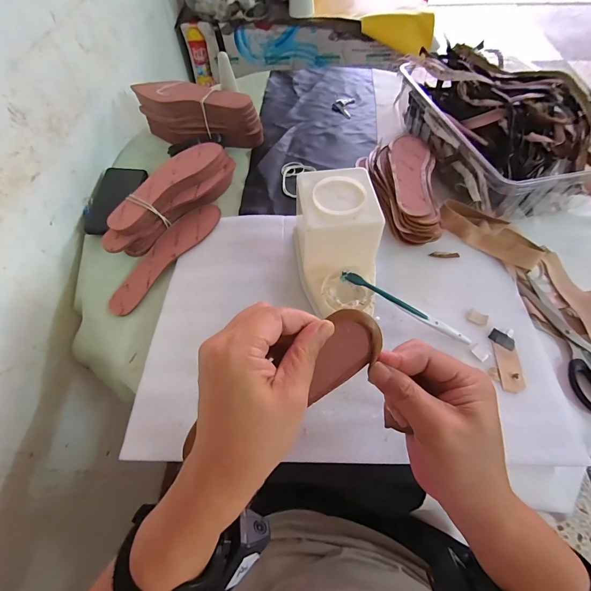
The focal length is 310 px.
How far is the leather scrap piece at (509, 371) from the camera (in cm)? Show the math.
Opposite edges: (500, 345), (512, 393)
Physical size ≈ 6.2 cm
Apparent size = √((512 - 500)² + (393 - 345)²) = 49 px
Distance = focal length × physical size / apparent size = 310 × 6.2 / 49 = 39.2 cm
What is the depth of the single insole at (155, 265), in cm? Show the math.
Opposite edges: (109, 310), (214, 204)
Physical size ≈ 24.1 cm
Apparent size = √((214 - 109)² + (310 - 204)²) = 149 px
Distance = focal length × physical size / apparent size = 310 × 24.1 / 149 = 50.1 cm
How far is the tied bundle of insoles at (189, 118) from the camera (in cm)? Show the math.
Opposite edges: (140, 110), (259, 117)
Physical size ≈ 24.3 cm
Apparent size = √((259 - 140)² + (117 - 110)²) = 119 px
Distance = focal length × physical size / apparent size = 310 × 24.3 / 119 = 63.3 cm
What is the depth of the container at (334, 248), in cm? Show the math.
Opposite edges: (325, 170), (331, 314)
Physical size ≈ 19.8 cm
Apparent size = √((331 - 325)² + (314 - 170)²) = 144 px
Distance = focal length × physical size / apparent size = 310 × 19.8 / 144 = 42.6 cm
